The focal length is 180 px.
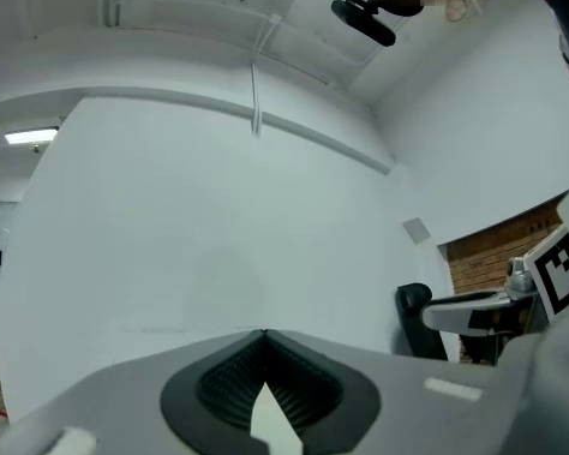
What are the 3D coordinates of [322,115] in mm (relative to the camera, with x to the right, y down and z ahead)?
(304, -870, 1306)

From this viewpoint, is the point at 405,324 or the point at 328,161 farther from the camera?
the point at 328,161

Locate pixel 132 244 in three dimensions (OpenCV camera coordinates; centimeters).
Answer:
(-50.6, 4.8, 48.5)

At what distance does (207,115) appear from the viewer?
2.795 ft

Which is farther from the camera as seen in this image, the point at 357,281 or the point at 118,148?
the point at 357,281

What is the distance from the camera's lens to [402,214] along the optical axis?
1385 mm

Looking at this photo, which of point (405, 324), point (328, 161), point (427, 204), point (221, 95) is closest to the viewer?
point (405, 324)

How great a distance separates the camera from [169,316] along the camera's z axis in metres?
0.46

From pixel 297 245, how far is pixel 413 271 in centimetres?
104.2

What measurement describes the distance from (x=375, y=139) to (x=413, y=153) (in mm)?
388

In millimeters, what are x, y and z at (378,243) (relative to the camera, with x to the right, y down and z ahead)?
(601, 92, 1096)

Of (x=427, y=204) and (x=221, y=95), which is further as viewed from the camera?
(x=427, y=204)

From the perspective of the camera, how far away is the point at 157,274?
19.44 inches

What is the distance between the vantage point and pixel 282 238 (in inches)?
30.39

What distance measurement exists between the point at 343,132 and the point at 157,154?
51.28 inches

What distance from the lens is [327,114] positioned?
4.447ft

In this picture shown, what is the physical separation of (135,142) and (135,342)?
2.623 feet

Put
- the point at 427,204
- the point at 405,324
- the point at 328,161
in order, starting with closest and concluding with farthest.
1. the point at 405,324
2. the point at 328,161
3. the point at 427,204

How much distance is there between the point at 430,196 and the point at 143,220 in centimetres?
192.4

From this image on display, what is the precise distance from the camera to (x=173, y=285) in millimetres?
506

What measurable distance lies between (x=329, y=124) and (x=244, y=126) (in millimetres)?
704

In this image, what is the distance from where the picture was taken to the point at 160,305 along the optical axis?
18.20 inches

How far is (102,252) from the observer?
0.42 metres
